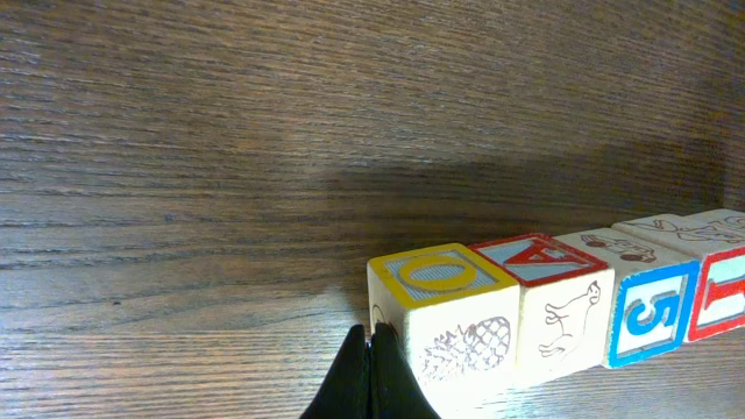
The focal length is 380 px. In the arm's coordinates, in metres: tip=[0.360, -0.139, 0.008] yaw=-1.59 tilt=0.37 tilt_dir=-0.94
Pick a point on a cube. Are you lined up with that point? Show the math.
Cube: at (655, 271)
Spot straight below the gripper: (352, 309)
Error right in the image ≈ 0.079 m
Error up in the image ≈ 0.015 m
Image right, in the arm's axes = (cos(yaw), sin(yaw)) = (cos(-1.59), sin(-1.59)) = (-0.019, -1.000)
Image up, in the arm's axes = (-sin(yaw), cos(yaw)) = (1.000, -0.019)
Move = error right · image right + error up · image up = 0.079 · (-0.019, -1.000) + 0.015 · (1.000, -0.019) = (0.013, -0.079) m
New position = tip + move = (0.360, -0.139) + (0.013, -0.079) = (0.373, -0.218) m
Distance to move = √(0.013² + (-0.079)²) = 0.080 m
Lined up (within 0.02 m)? 0.080 ≥ 0.02, so no
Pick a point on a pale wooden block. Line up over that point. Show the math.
Pale wooden block: at (565, 279)
Spot straight below the gripper: (352, 309)
Error right in the image ≈ 0.047 m
Error up in the image ≈ 0.016 m
Image right, in the arm's axes = (cos(yaw), sin(yaw)) = (cos(-1.59), sin(-1.59)) = (-0.019, -1.000)
Image up, in the arm's axes = (-sin(yaw), cos(yaw)) = (1.000, -0.019)
Move = error right · image right + error up · image up = 0.047 · (-0.019, -1.000) + 0.016 · (1.000, -0.019) = (0.015, -0.047) m
New position = tip + move = (0.360, -0.139) + (0.015, -0.047) = (0.375, -0.186) m
Distance to move = √(0.015² + (-0.047)²) = 0.049 m
Lined up to begin with (within 0.02 m)? 0.049 ≥ 0.02, so no
